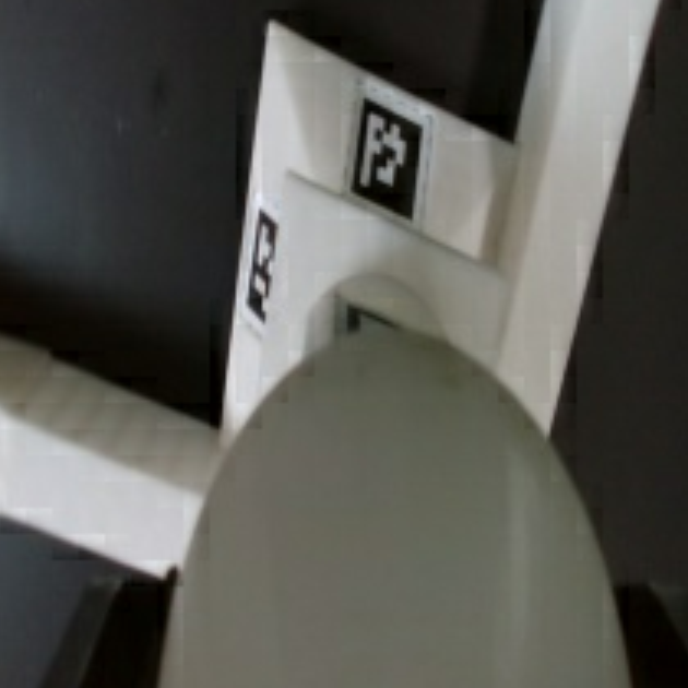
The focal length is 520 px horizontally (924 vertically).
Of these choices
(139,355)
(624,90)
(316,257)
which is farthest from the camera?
(139,355)

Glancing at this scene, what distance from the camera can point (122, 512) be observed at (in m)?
0.171

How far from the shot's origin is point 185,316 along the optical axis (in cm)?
19.1

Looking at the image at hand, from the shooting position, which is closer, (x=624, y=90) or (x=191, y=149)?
(x=624, y=90)

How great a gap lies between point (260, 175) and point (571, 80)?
9.7cm

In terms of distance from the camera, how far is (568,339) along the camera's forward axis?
0.163 m

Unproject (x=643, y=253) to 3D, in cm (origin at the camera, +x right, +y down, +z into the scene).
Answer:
(10.9, -1.8, 18.9)

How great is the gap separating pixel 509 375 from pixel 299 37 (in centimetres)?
9.1

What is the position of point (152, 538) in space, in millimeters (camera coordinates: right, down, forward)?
(-64, 36, 172)

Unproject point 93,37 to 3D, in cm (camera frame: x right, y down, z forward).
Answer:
(-8.4, -5.8, 17.4)

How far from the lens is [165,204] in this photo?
18.4 centimetres

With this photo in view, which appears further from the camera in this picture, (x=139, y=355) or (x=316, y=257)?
(x=139, y=355)

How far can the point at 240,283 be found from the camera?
0.601 feet

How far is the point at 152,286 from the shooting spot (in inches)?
7.45

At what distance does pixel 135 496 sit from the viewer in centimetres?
17.0

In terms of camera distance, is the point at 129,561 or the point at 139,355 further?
the point at 139,355

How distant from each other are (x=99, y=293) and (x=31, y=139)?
3.6cm

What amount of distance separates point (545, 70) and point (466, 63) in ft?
0.084

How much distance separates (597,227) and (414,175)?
0.183 feet

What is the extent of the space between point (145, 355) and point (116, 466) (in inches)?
1.28

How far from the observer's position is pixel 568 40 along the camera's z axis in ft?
0.494

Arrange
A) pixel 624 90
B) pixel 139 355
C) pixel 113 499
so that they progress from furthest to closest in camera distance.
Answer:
pixel 139 355 > pixel 113 499 > pixel 624 90

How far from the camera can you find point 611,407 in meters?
0.199
